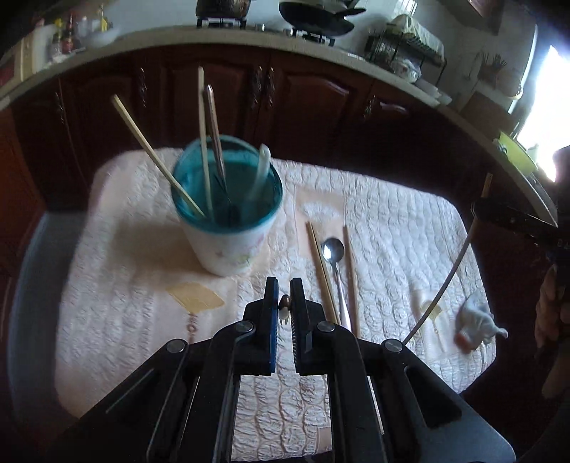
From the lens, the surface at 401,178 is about 1.027m away.
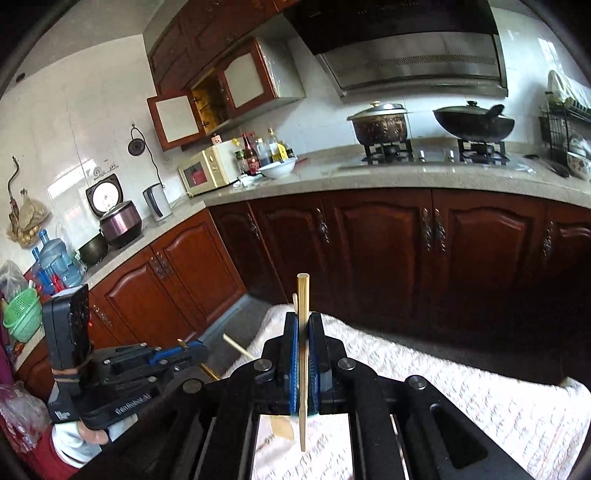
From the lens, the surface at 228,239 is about 1.329m away.
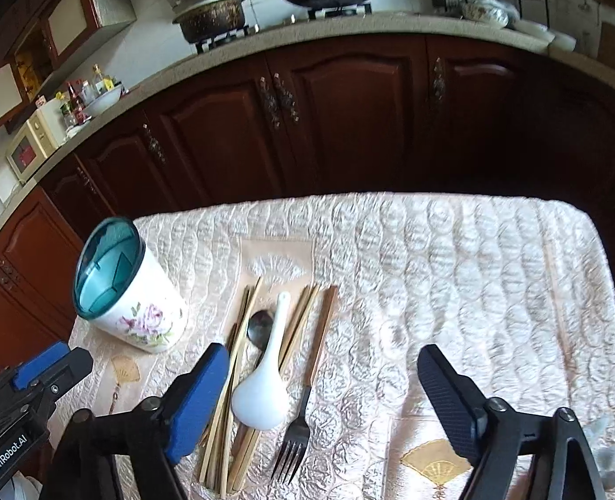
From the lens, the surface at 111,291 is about 0.280m away.
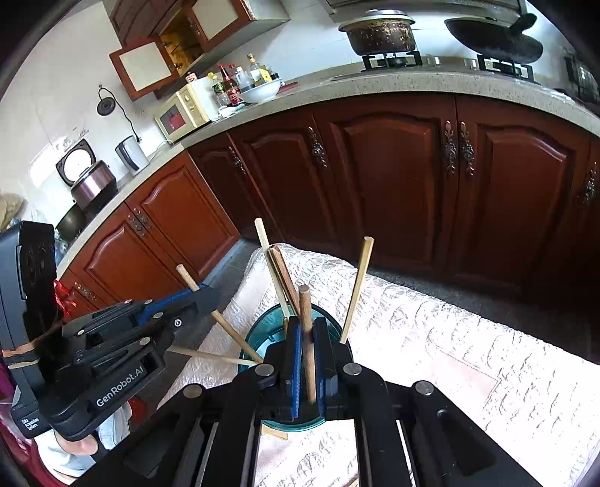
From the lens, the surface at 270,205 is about 1.024m away.
